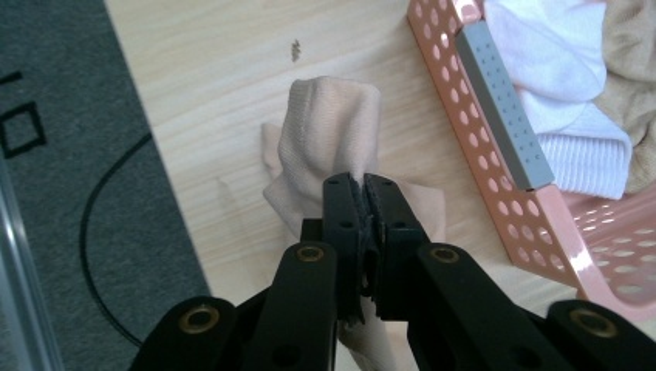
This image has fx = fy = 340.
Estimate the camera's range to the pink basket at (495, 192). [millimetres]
203mm or so.
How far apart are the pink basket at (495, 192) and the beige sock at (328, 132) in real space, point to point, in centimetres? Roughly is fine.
Around 13cm, point to point.
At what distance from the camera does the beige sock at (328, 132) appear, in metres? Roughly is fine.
I'd say 0.13m.
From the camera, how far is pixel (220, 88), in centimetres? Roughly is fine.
Estimated at 23cm.
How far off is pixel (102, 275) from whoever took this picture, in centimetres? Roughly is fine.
I'd say 83cm.
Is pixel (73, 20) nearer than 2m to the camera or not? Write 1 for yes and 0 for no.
1
